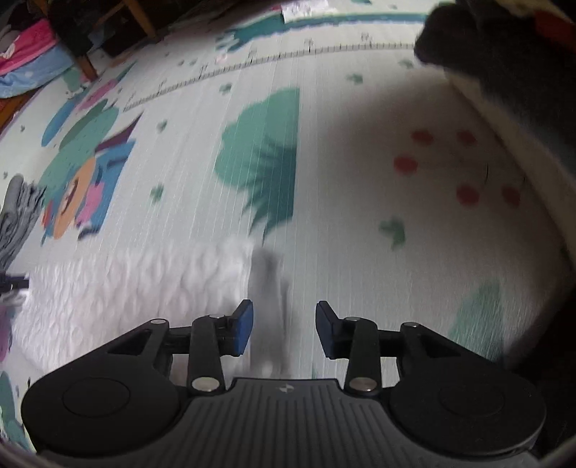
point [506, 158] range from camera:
0.192 meters.
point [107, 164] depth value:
0.362 meters.
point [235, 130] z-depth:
0.296 meters.
